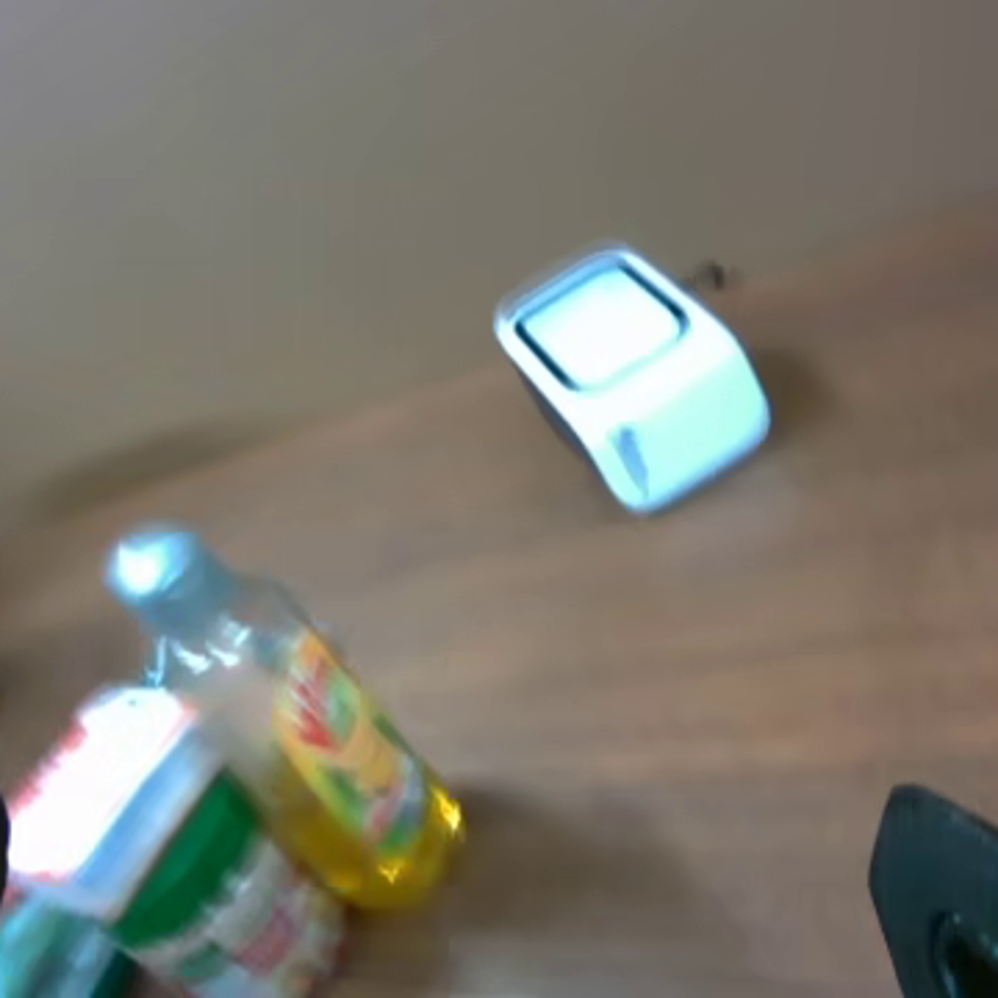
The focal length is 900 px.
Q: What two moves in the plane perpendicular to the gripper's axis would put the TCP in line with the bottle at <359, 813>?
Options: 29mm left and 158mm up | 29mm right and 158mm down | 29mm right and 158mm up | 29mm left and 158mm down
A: 29mm left and 158mm down
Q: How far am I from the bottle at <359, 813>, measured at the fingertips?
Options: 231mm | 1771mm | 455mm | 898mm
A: 231mm
